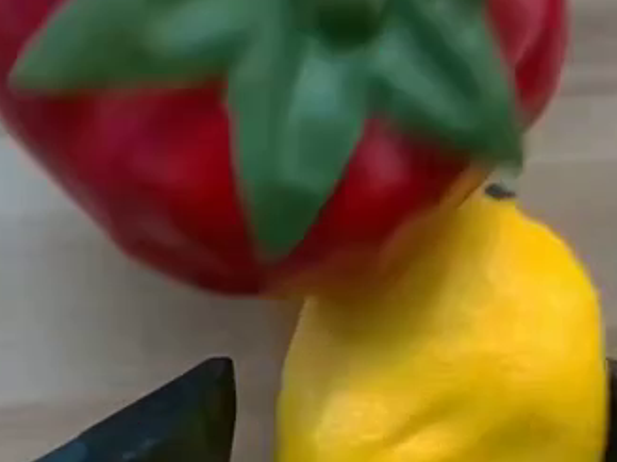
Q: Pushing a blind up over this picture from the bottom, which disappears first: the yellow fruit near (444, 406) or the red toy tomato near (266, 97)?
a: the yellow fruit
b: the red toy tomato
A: a
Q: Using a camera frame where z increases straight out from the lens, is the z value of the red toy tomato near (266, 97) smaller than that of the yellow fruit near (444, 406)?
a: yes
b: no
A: a
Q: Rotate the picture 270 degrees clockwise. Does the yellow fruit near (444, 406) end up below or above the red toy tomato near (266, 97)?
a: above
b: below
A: a
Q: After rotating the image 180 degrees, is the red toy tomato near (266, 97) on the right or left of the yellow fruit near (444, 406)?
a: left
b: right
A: b
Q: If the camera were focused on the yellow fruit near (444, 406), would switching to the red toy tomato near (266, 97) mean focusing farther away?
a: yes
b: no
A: b
